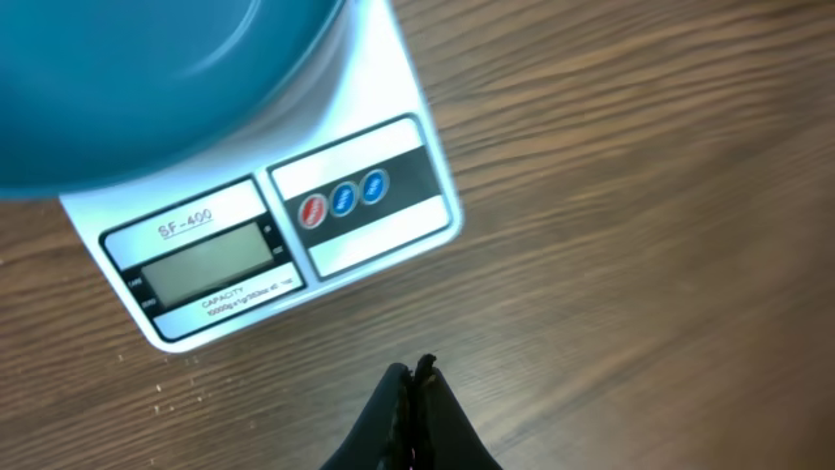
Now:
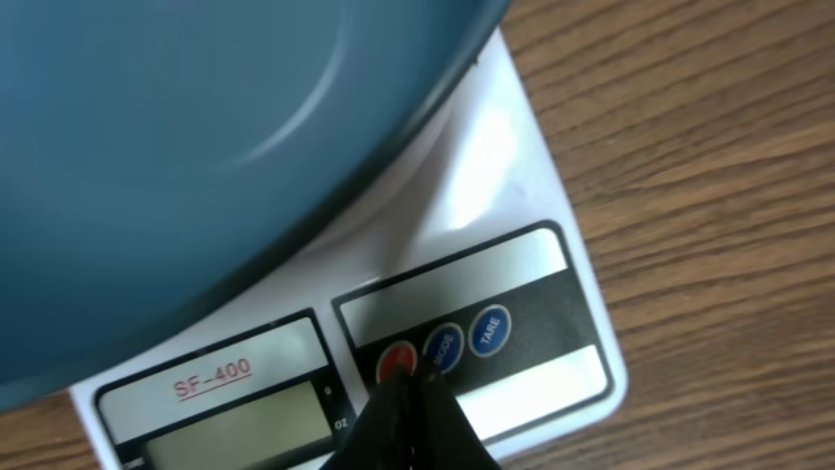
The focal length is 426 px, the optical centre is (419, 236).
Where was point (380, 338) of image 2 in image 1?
[301, 193]
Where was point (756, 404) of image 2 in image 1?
[543, 233]
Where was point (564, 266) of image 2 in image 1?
[421, 144]
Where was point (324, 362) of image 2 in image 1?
[263, 209]
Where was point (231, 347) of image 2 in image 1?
[197, 201]
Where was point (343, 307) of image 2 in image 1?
[274, 172]
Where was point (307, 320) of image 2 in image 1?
[250, 181]
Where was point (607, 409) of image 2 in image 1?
[449, 235]
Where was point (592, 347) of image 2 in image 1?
[440, 196]
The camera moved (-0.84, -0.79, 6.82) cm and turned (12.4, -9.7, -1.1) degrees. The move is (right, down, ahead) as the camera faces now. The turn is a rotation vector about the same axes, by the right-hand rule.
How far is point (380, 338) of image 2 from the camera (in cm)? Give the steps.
Same point in image 1: (301, 193)
Lens distortion: small
Corrected for the turn = (301, 193) rotated by (-12.4, 9.7, 1.1) degrees = (376, 284)
Shift in y = 284 − 338 = -54 px
Pixels from centre = 284 − 236 = 48 px
Depth = (focal length × move down − pixels from centre × move ahead) / shift = (426 × (-0.79) − 48 × 6.82) / (-54) = (-336.54 − 327.36) / (-54) = -663.9 / (-54) = 12.3 cm
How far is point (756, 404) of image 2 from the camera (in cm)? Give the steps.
Same point in image 1: (543, 233)
Lens distortion: small
Corrected for the turn = (543, 233) rotated by (-12.4, 9.7, 1.1) degrees = (630, 333)
Shift in x = 630 − 756 = -126 px
Pixels from centre = 630 − 419 = 211 px
Depth = (focal length × move right − pixels from centre × move ahead) / shift = (426 × (-0.84) − 211 × 6.82) / (-126) = (-357.84 − 1439.02) / (-126) = -1796.86 / (-126) = 14.3 cm
